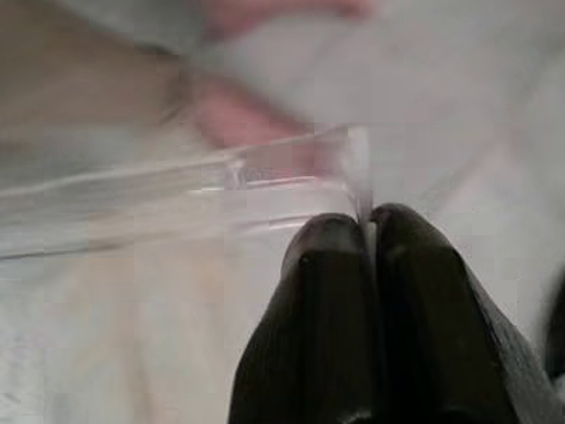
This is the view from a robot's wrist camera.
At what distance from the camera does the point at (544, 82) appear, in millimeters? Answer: 611 millimeters
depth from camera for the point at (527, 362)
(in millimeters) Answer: 64 millimeters
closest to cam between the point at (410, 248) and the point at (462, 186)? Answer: the point at (410, 248)
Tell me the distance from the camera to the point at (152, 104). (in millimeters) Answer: 554 millimeters
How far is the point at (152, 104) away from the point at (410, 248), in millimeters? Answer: 511 millimeters
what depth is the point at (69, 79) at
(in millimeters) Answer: 441 millimeters
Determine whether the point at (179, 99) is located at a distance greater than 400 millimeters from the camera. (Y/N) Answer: Y
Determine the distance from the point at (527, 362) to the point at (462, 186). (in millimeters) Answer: 573 millimeters
